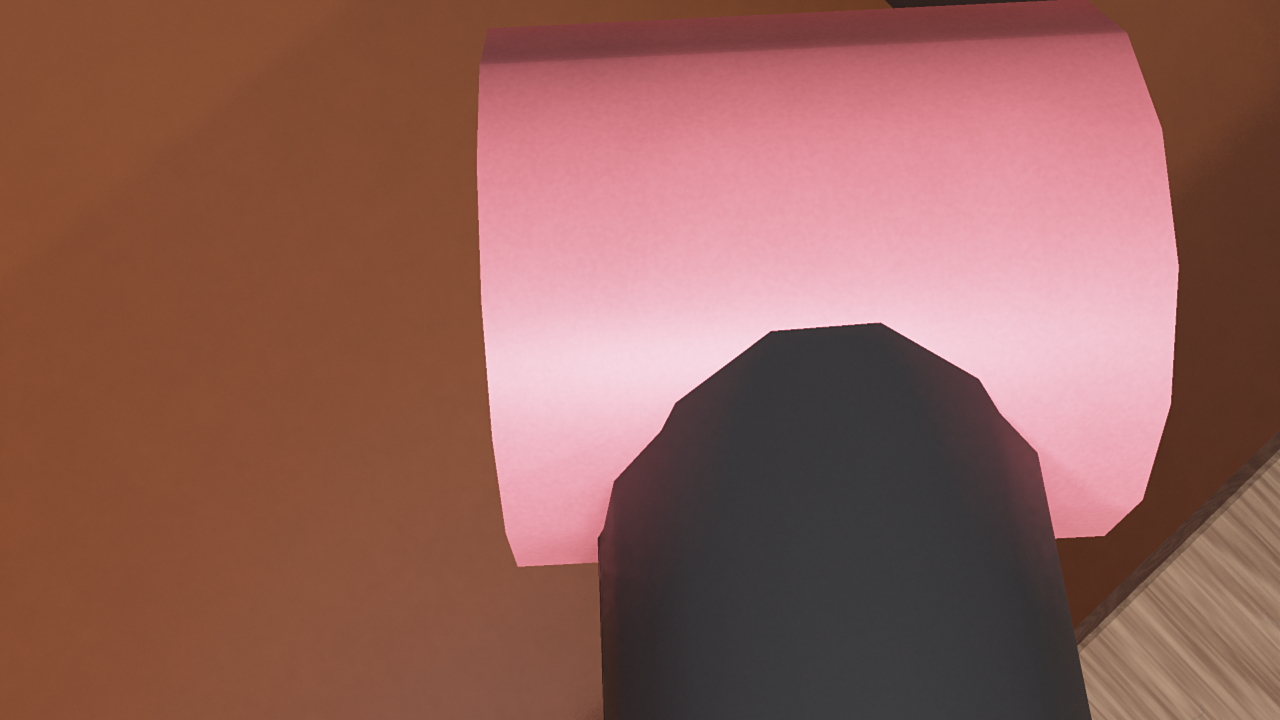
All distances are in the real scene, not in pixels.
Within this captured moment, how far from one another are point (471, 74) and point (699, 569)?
1.396m

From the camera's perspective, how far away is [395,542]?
4.644 feet

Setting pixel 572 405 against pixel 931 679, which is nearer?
pixel 931 679

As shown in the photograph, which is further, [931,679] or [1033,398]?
[1033,398]

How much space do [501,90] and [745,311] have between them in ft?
0.137

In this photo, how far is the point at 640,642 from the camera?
164 millimetres

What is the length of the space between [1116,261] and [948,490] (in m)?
0.035

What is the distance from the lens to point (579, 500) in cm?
17.9

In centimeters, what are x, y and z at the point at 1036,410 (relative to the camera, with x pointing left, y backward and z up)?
(-4.8, -17.2, -0.6)

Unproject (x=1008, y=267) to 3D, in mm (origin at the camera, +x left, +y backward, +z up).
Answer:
(-43, -168, 11)

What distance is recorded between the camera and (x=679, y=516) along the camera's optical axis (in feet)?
0.538

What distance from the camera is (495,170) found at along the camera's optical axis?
0.170m

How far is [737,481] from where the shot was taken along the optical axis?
0.532 ft

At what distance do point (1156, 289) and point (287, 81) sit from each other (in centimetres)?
143.3

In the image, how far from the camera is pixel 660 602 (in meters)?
0.163

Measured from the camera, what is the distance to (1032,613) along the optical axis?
0.158 meters

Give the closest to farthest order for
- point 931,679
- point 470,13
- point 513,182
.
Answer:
point 931,679
point 513,182
point 470,13

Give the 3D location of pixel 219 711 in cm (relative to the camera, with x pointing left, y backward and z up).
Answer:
(40.9, -138.6, -34.2)

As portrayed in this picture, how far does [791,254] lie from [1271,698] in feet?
1.428

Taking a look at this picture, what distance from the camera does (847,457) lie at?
0.160 m

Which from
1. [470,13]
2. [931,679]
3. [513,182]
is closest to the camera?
[931,679]

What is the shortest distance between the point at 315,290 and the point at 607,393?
1.336 meters
